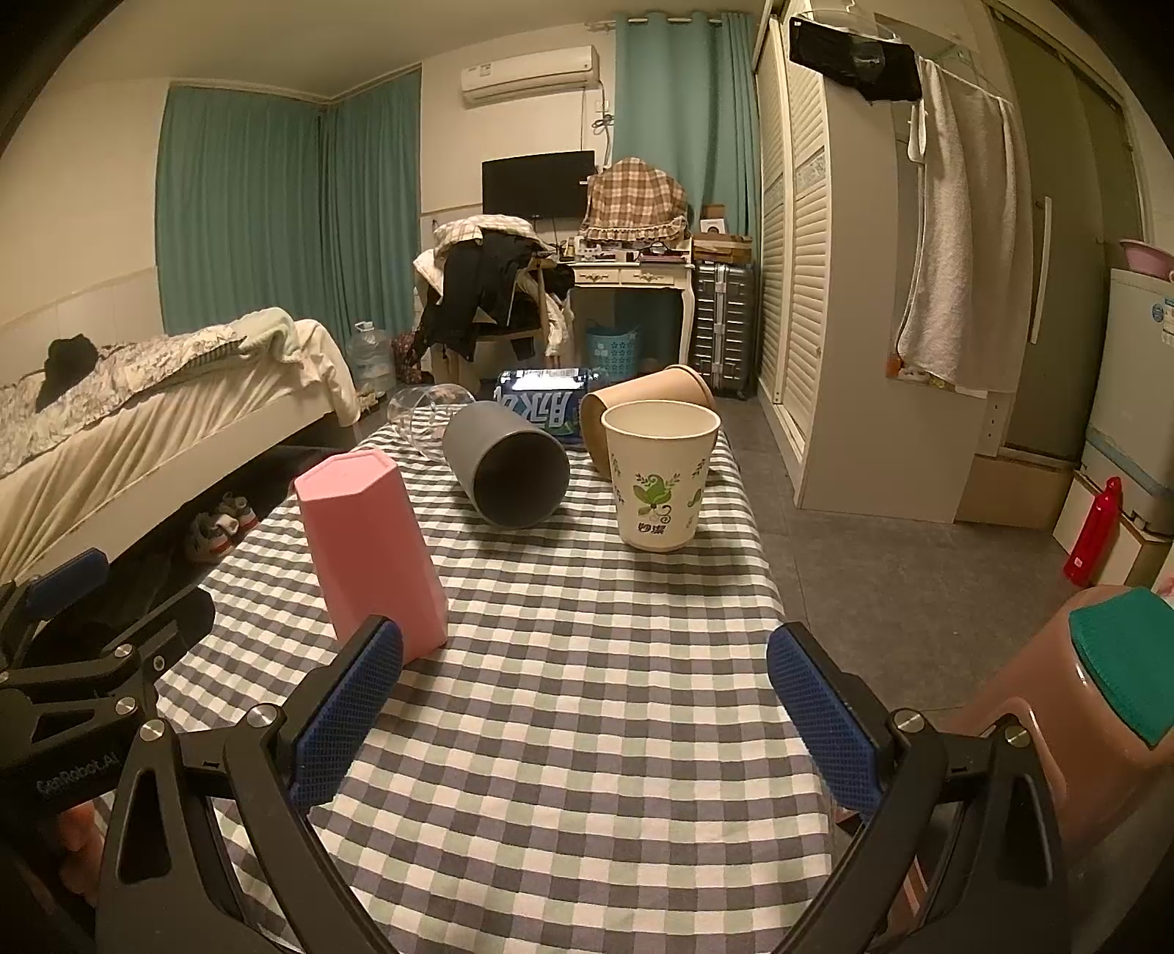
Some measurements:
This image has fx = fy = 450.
Question: Would the white cup seen at x=658, y=442 need a longer hook than the brown cup seen at x=679, y=382 to pull it in to the camera?
Answer: no

Question: Suppose we store range-from-camera for the white cup seen at x=658, y=442 and the brown cup seen at x=679, y=382. Which gets the minimum of the two ranges, the brown cup seen at x=679, y=382 or the white cup seen at x=658, y=442?
Answer: the white cup

